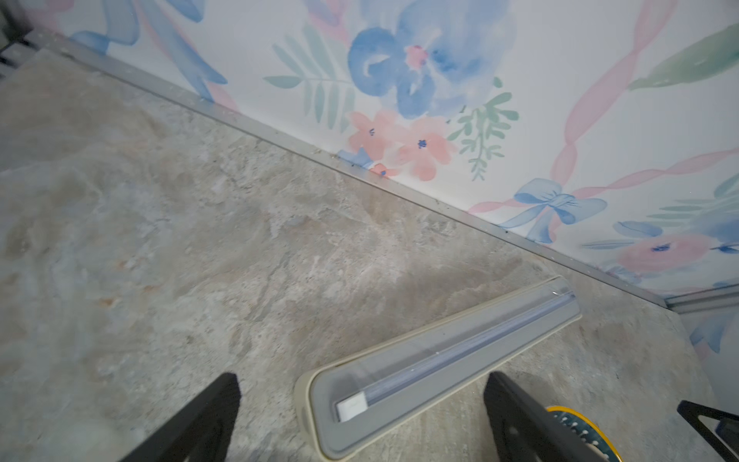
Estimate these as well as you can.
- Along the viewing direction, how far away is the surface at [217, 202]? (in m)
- 0.255 metres
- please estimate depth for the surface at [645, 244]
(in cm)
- 45.9 centimetres
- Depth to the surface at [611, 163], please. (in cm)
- 33.1 centimetres
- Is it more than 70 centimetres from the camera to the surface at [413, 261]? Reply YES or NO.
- NO
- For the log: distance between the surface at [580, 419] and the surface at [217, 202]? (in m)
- 0.444 metres
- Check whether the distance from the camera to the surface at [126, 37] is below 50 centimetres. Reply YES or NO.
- YES
